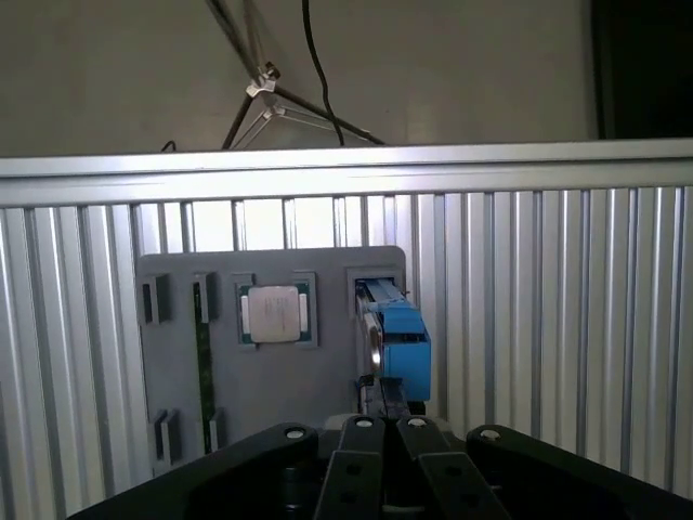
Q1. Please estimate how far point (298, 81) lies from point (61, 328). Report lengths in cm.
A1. 96 cm

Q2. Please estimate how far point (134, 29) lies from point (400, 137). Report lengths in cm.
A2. 75 cm

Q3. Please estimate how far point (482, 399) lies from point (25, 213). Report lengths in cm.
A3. 39 cm

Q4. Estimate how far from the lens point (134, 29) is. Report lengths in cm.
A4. 112 cm

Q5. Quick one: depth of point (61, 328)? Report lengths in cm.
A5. 33 cm

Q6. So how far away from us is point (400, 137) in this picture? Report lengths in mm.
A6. 1149 mm

